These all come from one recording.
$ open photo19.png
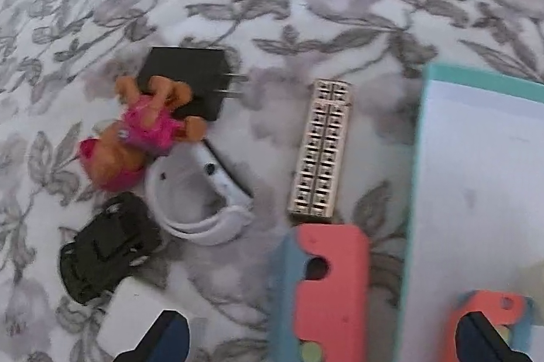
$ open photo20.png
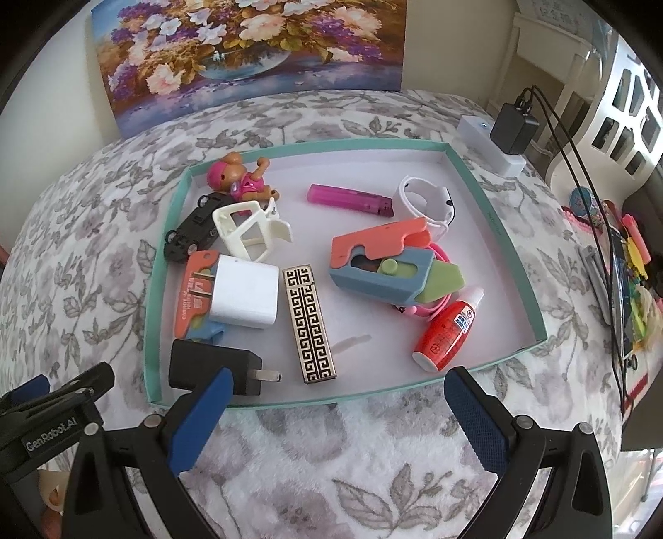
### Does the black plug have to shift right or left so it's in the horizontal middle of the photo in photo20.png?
Left.

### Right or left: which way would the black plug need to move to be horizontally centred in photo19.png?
Right.

